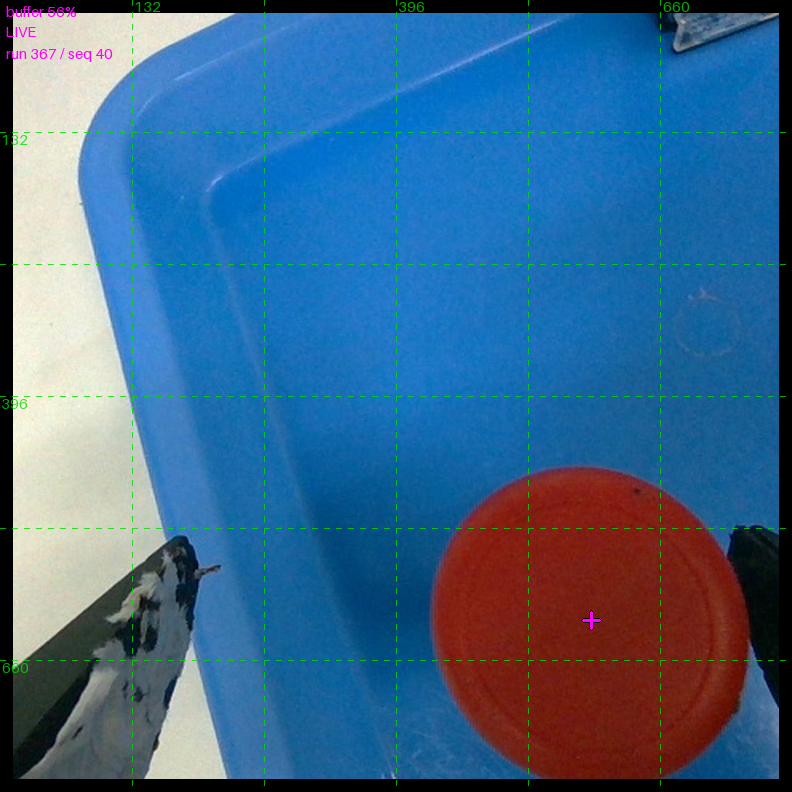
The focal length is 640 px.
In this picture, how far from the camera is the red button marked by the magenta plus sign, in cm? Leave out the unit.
7.8
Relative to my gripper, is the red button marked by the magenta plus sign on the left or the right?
right
